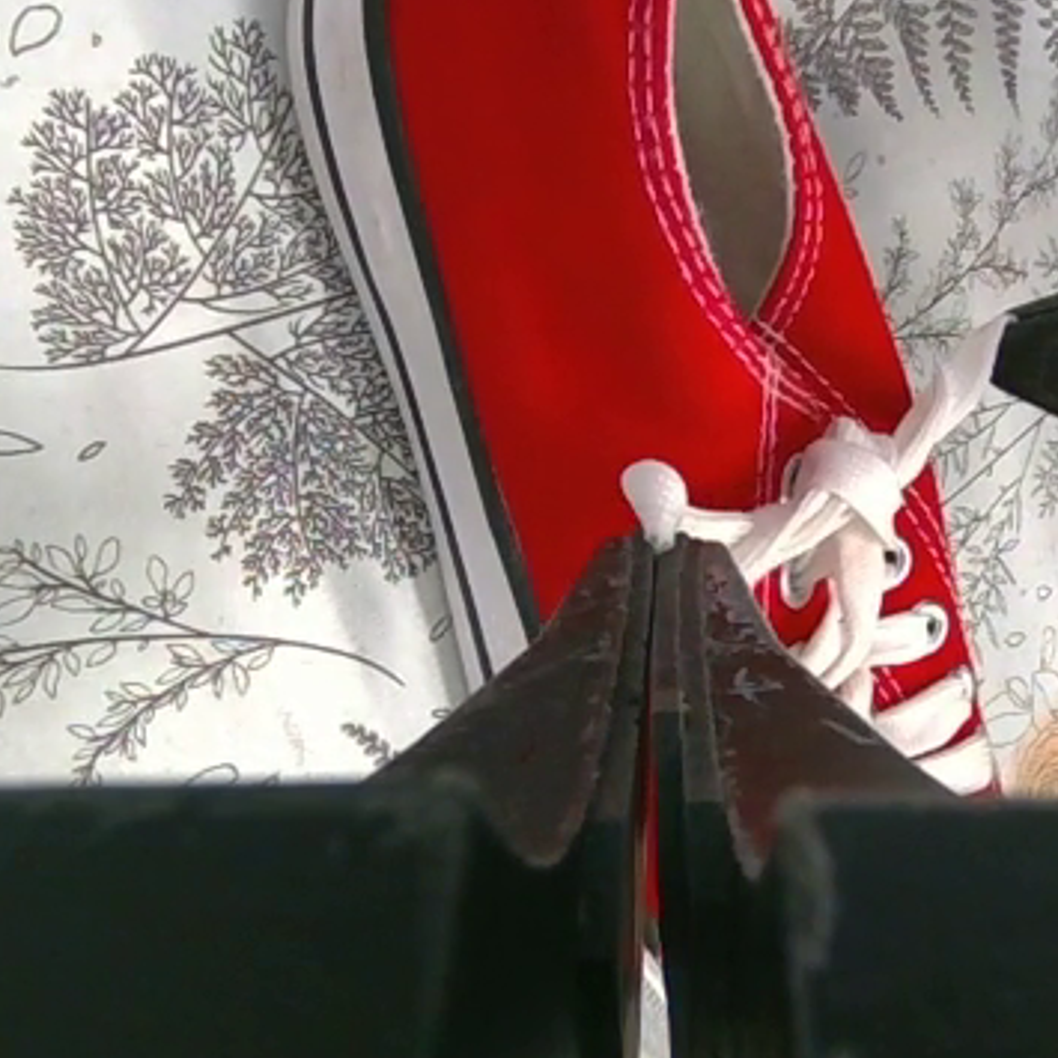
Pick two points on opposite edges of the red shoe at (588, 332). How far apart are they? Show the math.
True size ≈ 7.5 cm
Opposite edges: (400, 390), (859, 250)
Apparent size = √((859 − 400)² + (390 − 250)²) = 480 px
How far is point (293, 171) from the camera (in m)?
0.199
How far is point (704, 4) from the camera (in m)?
0.170
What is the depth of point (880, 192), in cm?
28.4
